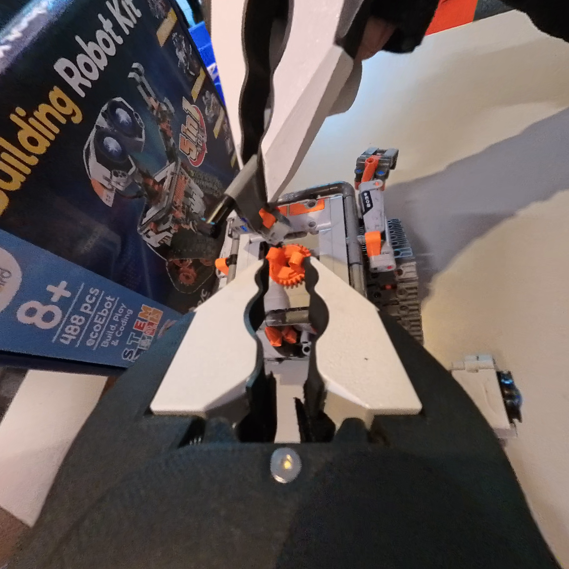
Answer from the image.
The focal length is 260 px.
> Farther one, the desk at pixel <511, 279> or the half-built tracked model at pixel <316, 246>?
That's the desk.
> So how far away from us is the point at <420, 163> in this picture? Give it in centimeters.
Roughly 29.1cm.
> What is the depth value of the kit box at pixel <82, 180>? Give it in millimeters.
Approximately 173mm.
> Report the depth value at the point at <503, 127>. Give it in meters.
It's about 0.273m away.
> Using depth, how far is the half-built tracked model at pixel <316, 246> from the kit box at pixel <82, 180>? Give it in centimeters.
That's roughly 16.2cm.
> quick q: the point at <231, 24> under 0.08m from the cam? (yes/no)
no
